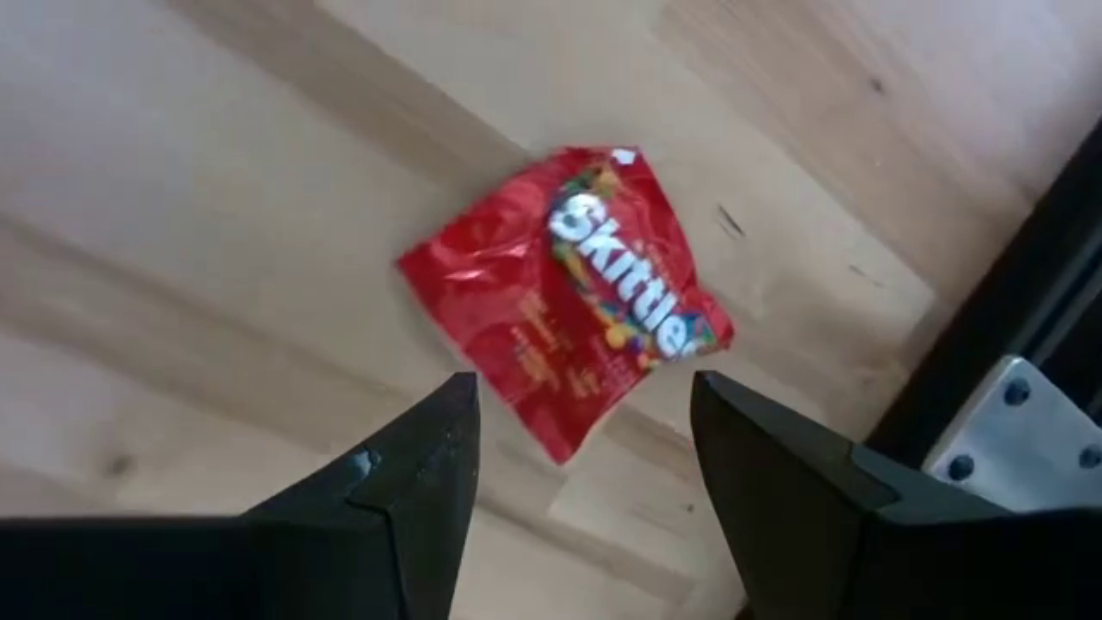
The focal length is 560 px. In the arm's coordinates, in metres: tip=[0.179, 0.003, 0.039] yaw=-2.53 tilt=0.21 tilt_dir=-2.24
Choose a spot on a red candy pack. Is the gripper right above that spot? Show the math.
Red candy pack: pixel (553, 278)
Where the gripper would land: (557, 332)
Gap right in the picture ≈ 0.000 m
Gap up in the picture ≈ 0.014 m
Picture right, in the arm's axes = (cos(yaw), sin(yaw)) = (cos(-2.53), sin(-2.53)) = (-0.819, -0.574)
Picture up, in the arm's axes = (-sin(yaw), cos(yaw)) = (0.574, -0.819)
Move = gap right · picture right + gap up · picture up = 0.000 · (-0.819, -0.574) + 0.014 · (0.574, -0.819) = (0.008, -0.011) m
Target = tip + move = (0.179, 0.003) + (0.008, -0.011) = (0.187, -0.008) m
Distance to move = √(0.008² + (-0.011)²) = 0.014 m
Lined up (within 0.02 m)? 0.014 < 0.02, so yes
